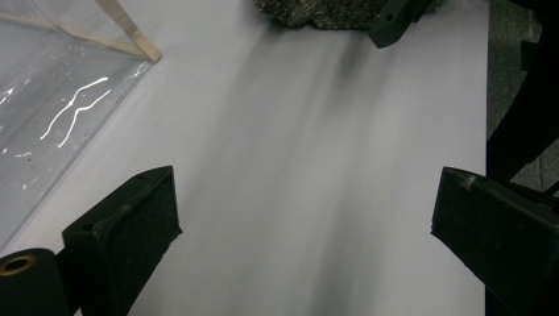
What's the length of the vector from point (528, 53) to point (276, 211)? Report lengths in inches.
Approximately 50.3 inches
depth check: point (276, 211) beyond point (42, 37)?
No
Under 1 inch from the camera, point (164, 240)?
No
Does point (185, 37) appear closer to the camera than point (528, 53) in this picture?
Yes
